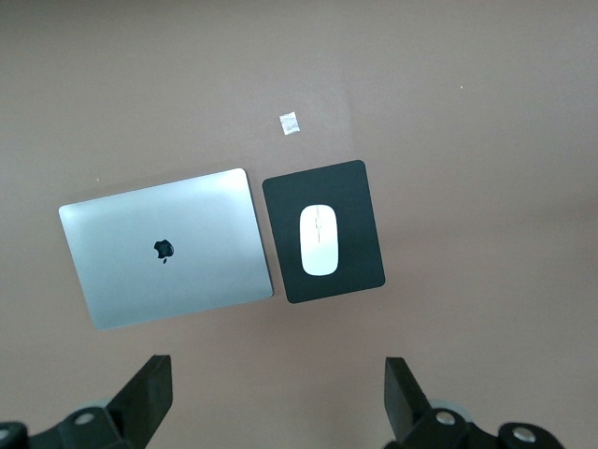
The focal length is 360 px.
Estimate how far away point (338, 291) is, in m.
0.591
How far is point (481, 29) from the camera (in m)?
0.529
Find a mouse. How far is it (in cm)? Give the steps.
Position in the image: (319, 231)
Edge pixels: (317, 204), (320, 275)
Apparent span = sqrt((320 - 317)^2 + (275 - 204)^2) = 71 px
Physical span: about 11.3 cm
Distance from the camera = focal length * physical span / apparent span = 360 * 11.3 / 71 = 57.3 cm
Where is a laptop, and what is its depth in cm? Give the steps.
Position in the image: (166, 250)
Edge pixels: (77, 270), (258, 232)
Apparent span = sqrt((258 - 77)^2 + (270 - 232)^2) = 185 px
Physical span: about 30.5 cm
Distance from the camera = focal length * physical span / apparent span = 360 * 30.5 / 185 = 59.4 cm
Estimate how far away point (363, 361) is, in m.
0.609
